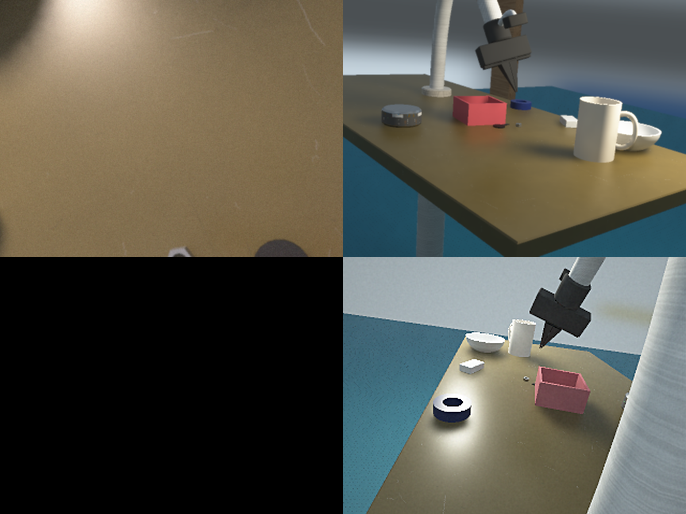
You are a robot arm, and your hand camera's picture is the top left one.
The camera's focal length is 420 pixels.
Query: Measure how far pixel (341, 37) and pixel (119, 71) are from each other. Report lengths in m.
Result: 0.122 meters.
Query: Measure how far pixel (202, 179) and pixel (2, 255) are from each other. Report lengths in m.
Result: 0.130 meters.
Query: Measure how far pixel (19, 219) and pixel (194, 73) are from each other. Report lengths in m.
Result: 0.135 meters.
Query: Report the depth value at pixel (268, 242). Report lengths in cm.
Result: 21.5 centimeters.
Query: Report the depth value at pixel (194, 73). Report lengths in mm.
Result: 235 millimeters.
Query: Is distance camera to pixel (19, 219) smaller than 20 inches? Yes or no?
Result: Yes.
